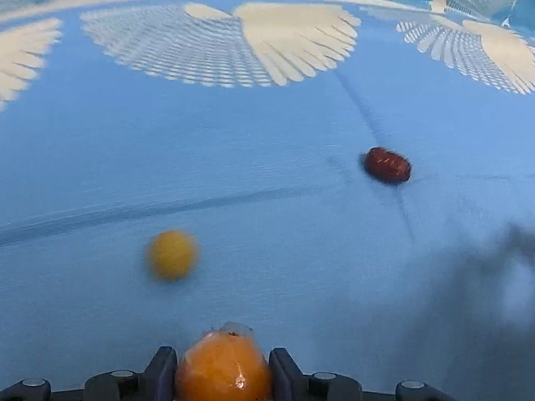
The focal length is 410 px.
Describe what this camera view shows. A blue cloth with pale, fan-like patterns along its far side covers the surface. A shiny orange, round object sits between the dark gripper's jaws, with a small yellow ball-like item and a wrinkled dark red item lying farther away. A soft shadow falls across the right side.
How about the yellow ball-shaped fruit at (171, 254), does it exceed 41 mm across? Answer yes or no. No.
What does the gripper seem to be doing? Picking up an orange, round object.
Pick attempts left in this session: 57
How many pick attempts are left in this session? There are 57 pick attempts left in this session.
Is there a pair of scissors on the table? No, there are no scissors.
